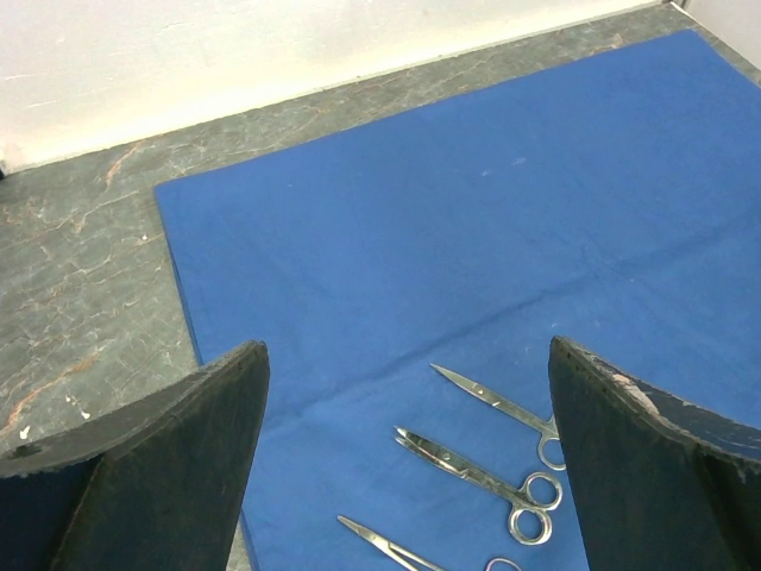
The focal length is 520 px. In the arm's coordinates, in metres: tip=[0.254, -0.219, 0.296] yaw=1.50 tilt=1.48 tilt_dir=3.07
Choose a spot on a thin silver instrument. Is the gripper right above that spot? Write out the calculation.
Thin silver instrument: at (372, 535)
Where the gripper would land: (405, 523)
Gap right in the picture: about -0.024 m
Gap up in the picture: about -0.008 m
Picture right, in the arm's axes = (cos(yaw), sin(yaw)) = (cos(1.50), sin(1.50)) = (0.071, 0.997)
Picture up, in the arm's axes = (-sin(yaw), cos(yaw)) = (-0.997, 0.071)
Move = gap right * picture right + gap up * picture up = -0.024 * (0.071, 0.997) + (-0.008) * (-0.997, 0.071) = (0.006, -0.024) m
Goal = tip + move = (0.254, -0.219) + (0.006, -0.024) = (0.260, -0.243) m
Length of the move = sqrt(0.006^2 + (-0.024)^2) = 0.025 m
Lined up (within 0.02 m)? 0.025 >= 0.02, so no
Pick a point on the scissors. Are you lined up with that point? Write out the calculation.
Scissors: at (452, 463)
Where the gripper would land: (405, 523)
Gap right in the picture: about 0.036 m
Gap up in the picture: about 0.044 m
Picture right, in the arm's axes = (cos(yaw), sin(yaw)) = (cos(1.50), sin(1.50)) = (0.071, 0.997)
Picture up, in the arm's axes = (-sin(yaw), cos(yaw)) = (-0.997, 0.071)
Move = gap right * picture right + gap up * picture up = 0.036 * (0.071, 0.997) + 0.044 * (-0.997, 0.071) = (-0.041, 0.039) m
Goal = tip + move = (0.254, -0.219) + (-0.041, 0.039) = (0.213, -0.180) m
Length of the move = sqrt((-0.041)^2 + 0.039^2) = 0.057 m
Lined up (within 0.02 m)? 0.057 >= 0.02, so no
